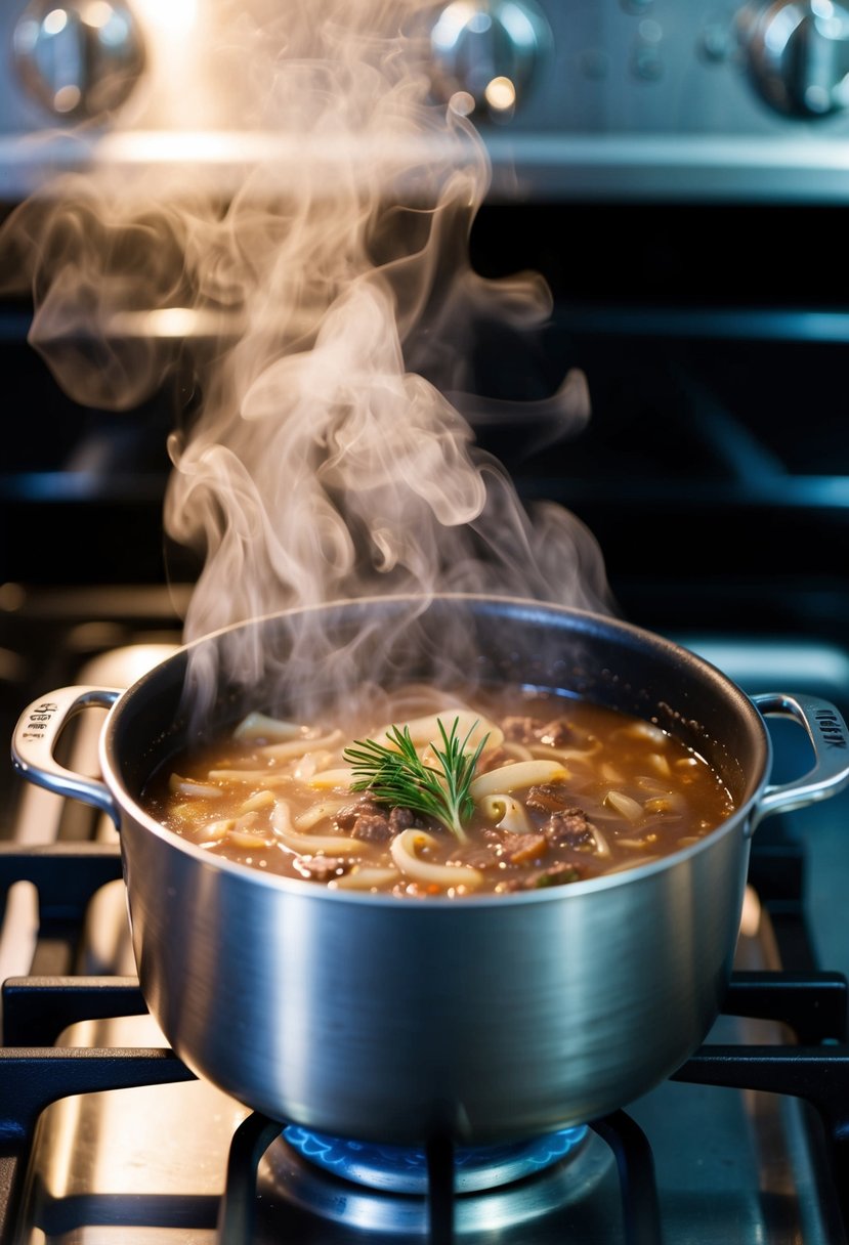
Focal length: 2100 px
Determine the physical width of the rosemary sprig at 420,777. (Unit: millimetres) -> About 48 millimetres.
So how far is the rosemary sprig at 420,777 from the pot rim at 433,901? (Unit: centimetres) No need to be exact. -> The distance is about 18 centimetres.
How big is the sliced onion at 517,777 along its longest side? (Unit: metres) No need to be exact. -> Looks like 0.04 metres.
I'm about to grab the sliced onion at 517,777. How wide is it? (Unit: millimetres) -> Close to 10 millimetres.
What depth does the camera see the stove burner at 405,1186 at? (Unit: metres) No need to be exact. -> Somewhere near 0.69 metres.
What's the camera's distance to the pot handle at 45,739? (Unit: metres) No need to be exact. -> 0.71 metres or so.
